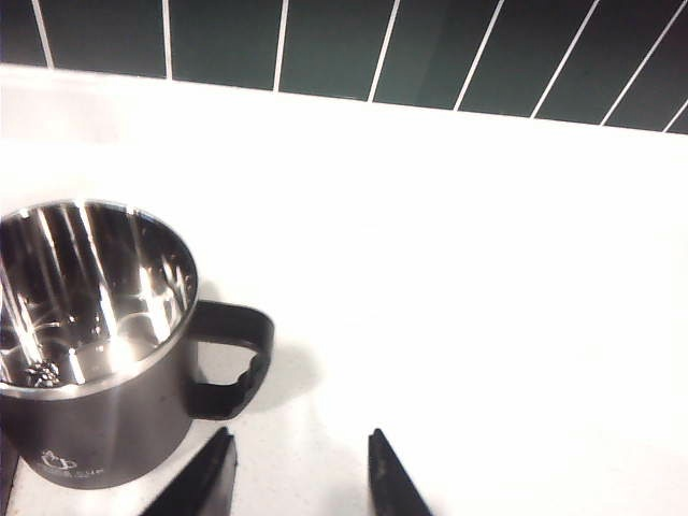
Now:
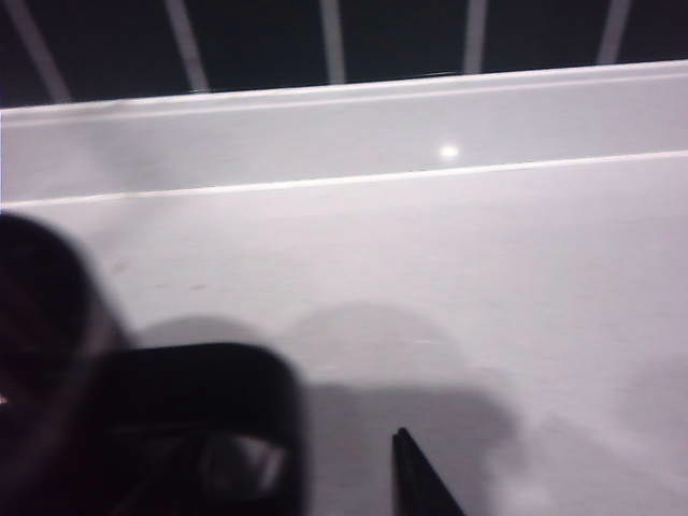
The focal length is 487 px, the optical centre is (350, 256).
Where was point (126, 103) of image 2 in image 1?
[106, 77]
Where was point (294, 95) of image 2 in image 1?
[242, 93]
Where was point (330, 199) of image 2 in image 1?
[260, 172]
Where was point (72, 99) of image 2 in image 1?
[60, 67]
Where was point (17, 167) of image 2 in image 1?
[0, 113]
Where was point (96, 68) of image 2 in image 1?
[86, 47]
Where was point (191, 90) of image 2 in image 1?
[164, 76]
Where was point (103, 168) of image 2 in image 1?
[77, 123]
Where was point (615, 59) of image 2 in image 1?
[461, 104]
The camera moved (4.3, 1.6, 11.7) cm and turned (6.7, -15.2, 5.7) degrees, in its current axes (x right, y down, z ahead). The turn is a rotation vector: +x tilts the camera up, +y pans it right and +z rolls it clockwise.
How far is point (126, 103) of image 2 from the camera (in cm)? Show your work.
Same point in image 1: (106, 77)
Lens distortion: small
With the camera's turn undone = (106, 77) rotated by (-6.7, 15.2, -5.7) degrees = (245, 168)
Shift in x = 245 − 126 = 119 px
Pixels from centre = 245 − 350 = -105 px
Depth = (focal length × move right − pixels from centre × move ahead) / shift = (487 × 4.3 − (-105) × 11.7) / 119 = (2094.1 − (-1228.5)) / 119 = 3322.6 / 119 = 27.9 cm
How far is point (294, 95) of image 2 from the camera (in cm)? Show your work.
Same point in image 1: (242, 93)
Lens distortion: small
With the camera's turn undone = (242, 93) rotated by (-6.7, 15.2, -5.7) degrees = (362, 162)
Shift in x = 362 − 294 = 68 px
Pixels from centre = 362 − 350 = 12 px
Depth = (focal length × move right − pixels from centre × move ahead) / shift = (487 × 4.3 − 12 × 11.7) / 68 = (2094.1 − 140.4) / 68 = 1953.7 / 68 = 28.7 cm
